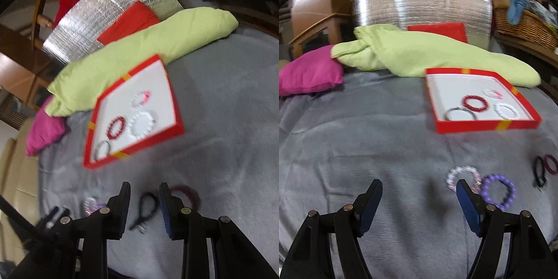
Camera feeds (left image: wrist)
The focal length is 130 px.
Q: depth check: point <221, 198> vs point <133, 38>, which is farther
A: point <133, 38>
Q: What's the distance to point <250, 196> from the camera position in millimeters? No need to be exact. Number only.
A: 101
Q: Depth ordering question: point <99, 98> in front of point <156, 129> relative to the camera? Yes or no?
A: no
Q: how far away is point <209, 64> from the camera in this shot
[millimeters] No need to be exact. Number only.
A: 233
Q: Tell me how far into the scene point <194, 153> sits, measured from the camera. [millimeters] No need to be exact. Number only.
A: 174
